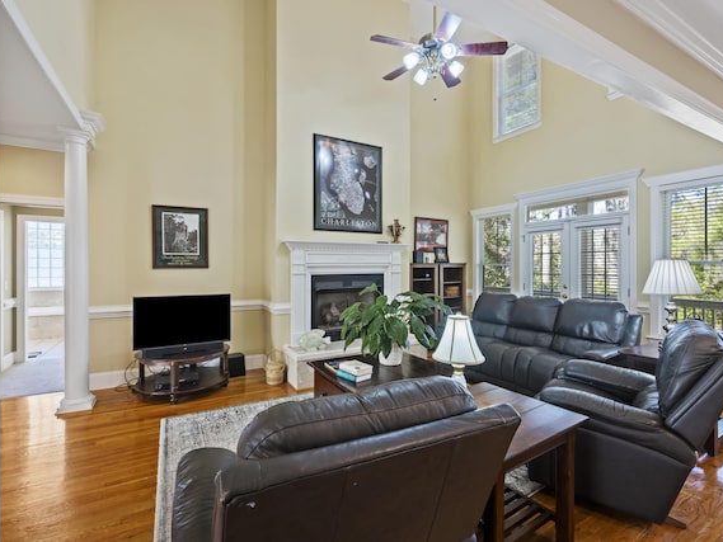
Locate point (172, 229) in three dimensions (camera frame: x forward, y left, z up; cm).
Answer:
(449, 225, 50)

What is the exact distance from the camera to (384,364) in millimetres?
3123

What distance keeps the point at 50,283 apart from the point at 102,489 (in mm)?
6741

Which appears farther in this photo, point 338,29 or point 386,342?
point 338,29

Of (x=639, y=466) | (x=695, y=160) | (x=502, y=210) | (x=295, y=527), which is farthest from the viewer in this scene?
(x=502, y=210)

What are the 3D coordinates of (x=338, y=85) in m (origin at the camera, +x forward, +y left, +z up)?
(5.05, 0.30, 2.51)

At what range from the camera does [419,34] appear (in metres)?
6.36

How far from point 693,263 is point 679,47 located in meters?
2.92

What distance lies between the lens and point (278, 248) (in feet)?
15.2

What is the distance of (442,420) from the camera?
3.65 feet

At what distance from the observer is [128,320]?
14.2ft

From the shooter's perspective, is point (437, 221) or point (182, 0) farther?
point (437, 221)

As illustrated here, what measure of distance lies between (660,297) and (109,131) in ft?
21.4

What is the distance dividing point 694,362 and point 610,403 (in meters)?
0.43

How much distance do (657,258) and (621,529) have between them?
3.50 metres

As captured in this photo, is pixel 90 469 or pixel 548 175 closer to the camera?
pixel 90 469

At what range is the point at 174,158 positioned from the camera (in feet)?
14.8

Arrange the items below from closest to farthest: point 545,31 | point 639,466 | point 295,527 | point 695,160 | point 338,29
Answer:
1. point 295,527
2. point 545,31
3. point 639,466
4. point 695,160
5. point 338,29

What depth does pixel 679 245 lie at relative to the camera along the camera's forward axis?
13.6 feet

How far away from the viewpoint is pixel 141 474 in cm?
249

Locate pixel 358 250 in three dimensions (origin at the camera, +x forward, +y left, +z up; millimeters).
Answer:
(5007, 29, 271)

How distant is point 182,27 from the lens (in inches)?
179

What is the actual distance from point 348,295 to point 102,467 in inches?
124
